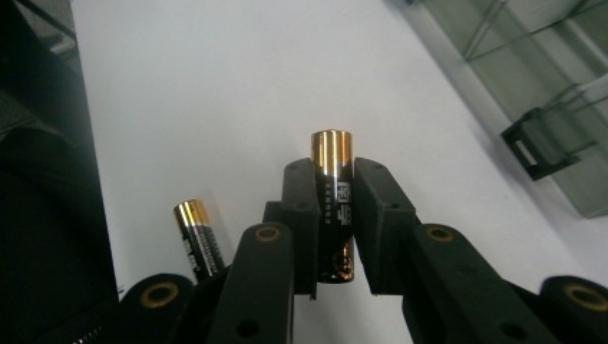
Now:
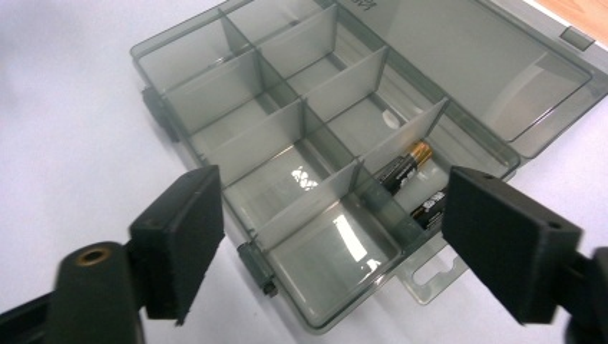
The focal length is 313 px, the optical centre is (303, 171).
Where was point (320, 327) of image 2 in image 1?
out of view
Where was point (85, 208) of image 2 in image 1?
[303, 60]
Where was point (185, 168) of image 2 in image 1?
[415, 35]
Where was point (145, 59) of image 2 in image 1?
out of view
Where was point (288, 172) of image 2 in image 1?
hidden
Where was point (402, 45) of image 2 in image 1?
out of view
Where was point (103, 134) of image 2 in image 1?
out of view
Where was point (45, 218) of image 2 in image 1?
[262, 63]
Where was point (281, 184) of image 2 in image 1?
hidden
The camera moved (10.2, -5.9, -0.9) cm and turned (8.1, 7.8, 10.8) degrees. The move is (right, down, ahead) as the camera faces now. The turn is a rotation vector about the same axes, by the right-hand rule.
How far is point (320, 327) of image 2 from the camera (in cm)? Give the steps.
Same point in image 1: out of view, so can't triangulate
Depth by eye ~ 12.5 cm
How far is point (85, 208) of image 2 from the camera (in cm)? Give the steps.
Same point in image 1: (303, 60)
Lens distortion: small
Without the rotation = (303, 60) rotated by (-8.1, -7.8, -10.8) degrees = (245, 112)
Parallax in x = 245 - 85 = 160 px
Pixels from centre = 245 - 303 = -58 px
Depth = (focal length * move right - pixels from centre * move ahead) / parallax = (313 * 10.2 - (-58) * (-0.9)) / 160 = (3192.6 - 52.2) / 160 = 3140.4 / 160 = 19.6 cm
